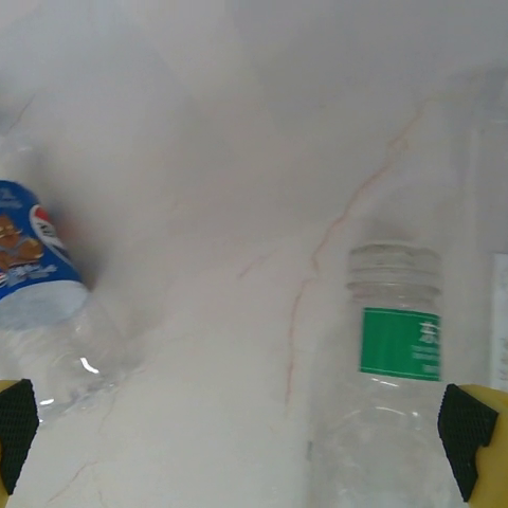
### In the camera image, which side of the blue-label bottle @ x=16, y=266, right or left, is the one nearer the gripper?
right

### If the camera swivels sideways, in which direction, right or left, is the blue-label bottle @ x=16, y=266 lost before it is ever centred?
right

